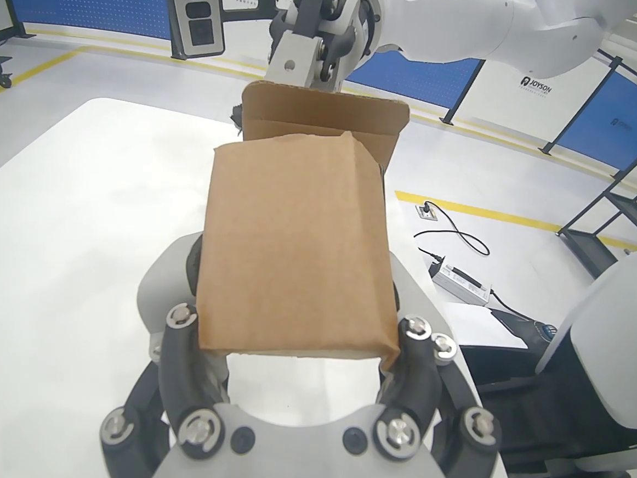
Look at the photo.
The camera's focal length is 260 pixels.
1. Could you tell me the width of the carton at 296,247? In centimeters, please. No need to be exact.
~7 centimeters
